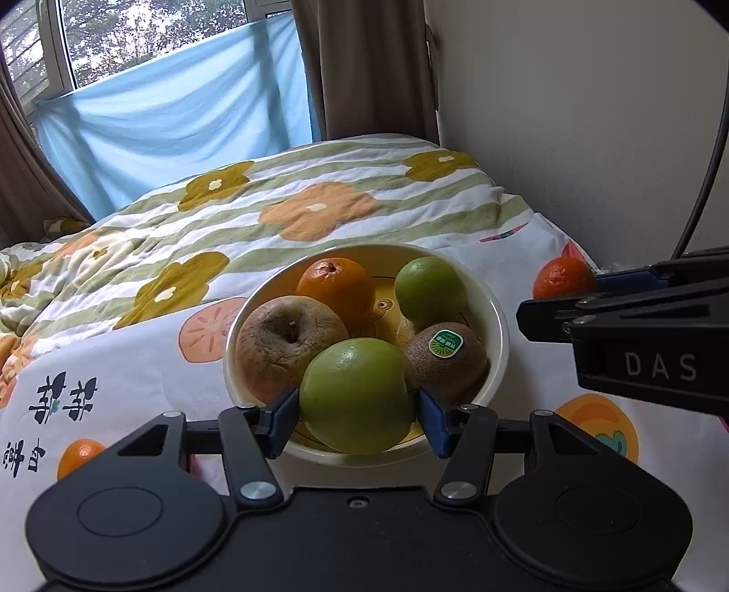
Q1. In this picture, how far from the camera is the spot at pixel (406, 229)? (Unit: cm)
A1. That's 69 cm.

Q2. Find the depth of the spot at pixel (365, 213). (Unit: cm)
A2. 77 cm or so.

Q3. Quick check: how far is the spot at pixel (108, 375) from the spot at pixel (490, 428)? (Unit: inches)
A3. 13 in or so.

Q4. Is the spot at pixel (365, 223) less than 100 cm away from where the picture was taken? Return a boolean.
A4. True

